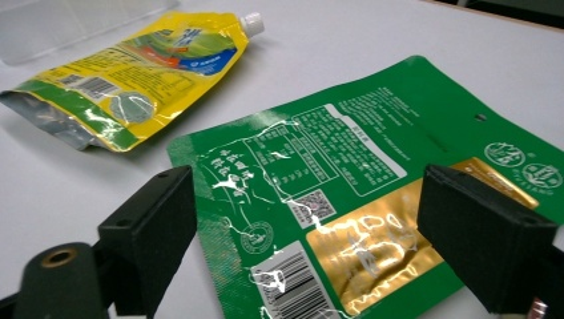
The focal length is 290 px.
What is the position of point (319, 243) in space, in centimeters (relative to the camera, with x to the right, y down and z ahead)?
(2.0, 4.4, 15.2)

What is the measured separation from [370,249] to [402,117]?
0.108 m

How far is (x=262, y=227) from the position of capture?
0.159 meters

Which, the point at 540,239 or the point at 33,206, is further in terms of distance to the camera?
the point at 33,206

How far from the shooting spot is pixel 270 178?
178 millimetres

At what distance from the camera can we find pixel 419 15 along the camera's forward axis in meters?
0.342

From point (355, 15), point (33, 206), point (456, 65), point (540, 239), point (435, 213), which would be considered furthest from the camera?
point (355, 15)

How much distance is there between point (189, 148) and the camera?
20.2 cm

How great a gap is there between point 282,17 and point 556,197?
1.014 feet

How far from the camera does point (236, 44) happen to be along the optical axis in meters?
0.275

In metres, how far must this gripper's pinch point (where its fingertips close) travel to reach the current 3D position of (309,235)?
0.055

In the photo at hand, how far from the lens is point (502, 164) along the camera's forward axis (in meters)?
0.186

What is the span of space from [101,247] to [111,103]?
0.584ft

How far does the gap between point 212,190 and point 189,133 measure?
5.7cm

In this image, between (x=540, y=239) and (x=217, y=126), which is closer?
(x=540, y=239)

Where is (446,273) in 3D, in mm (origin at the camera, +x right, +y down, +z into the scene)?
(83, 57, 144)

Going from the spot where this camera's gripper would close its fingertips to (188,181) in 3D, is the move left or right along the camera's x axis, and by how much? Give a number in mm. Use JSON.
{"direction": "left", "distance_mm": 39}

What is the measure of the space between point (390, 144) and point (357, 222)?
6.5cm

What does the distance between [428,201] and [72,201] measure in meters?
0.208

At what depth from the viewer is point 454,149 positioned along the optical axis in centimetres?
19.2

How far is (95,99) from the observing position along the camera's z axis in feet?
0.683

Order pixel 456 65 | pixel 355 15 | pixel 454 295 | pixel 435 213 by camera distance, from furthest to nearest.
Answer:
1. pixel 355 15
2. pixel 456 65
3. pixel 454 295
4. pixel 435 213

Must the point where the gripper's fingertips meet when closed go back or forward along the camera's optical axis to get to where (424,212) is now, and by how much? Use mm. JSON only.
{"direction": "back", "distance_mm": 19}

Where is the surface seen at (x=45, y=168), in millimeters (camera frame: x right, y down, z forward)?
(-169, 6, 206)

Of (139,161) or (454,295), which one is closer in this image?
(454,295)

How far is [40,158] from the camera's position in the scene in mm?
212

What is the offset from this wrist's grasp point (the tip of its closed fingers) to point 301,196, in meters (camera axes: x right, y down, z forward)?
(0.003, 0.015, 0.057)
